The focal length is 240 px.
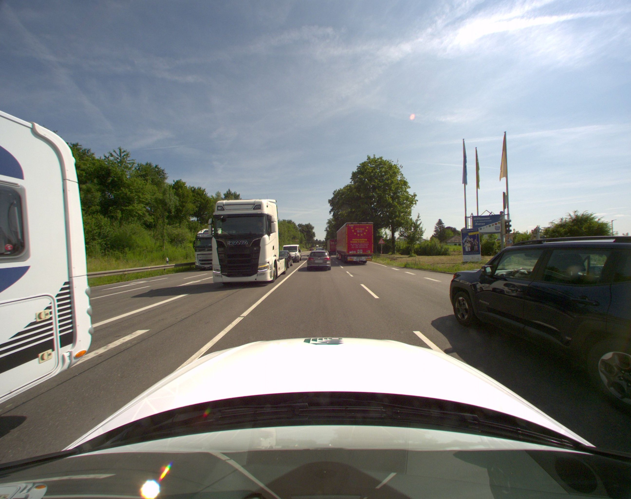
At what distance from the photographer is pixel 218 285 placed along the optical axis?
10.9 m

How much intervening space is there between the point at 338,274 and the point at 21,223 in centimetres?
1308

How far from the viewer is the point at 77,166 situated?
93.7 inches

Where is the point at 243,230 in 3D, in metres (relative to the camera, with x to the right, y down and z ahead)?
(-3.84, -0.88, 11.80)

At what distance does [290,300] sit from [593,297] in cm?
604

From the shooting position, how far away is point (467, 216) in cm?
2188

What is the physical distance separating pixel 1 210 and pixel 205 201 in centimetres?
5655

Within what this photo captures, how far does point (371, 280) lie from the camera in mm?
11614

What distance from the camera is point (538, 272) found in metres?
3.32

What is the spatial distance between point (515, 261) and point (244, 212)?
8.93 m

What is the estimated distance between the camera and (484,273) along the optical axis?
420 centimetres

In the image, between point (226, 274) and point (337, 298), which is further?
point (226, 274)

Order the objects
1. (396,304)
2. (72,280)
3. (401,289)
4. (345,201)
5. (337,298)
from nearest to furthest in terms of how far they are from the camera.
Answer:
(72,280)
(396,304)
(337,298)
(401,289)
(345,201)

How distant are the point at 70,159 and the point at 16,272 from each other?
1142 millimetres

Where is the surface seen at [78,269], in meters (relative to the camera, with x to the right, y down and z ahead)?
(-2.37, 0.20, 2.32)

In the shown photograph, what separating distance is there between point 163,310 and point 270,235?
486cm

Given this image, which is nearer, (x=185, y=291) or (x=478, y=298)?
(x=478, y=298)

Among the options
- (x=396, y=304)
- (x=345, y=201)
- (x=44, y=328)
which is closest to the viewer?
(x=44, y=328)

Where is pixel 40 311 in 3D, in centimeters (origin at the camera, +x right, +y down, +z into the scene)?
(-238, 53, 201)

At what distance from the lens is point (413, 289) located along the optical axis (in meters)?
8.79

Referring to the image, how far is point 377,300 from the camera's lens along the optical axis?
6964mm

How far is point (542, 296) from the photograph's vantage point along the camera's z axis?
297 cm
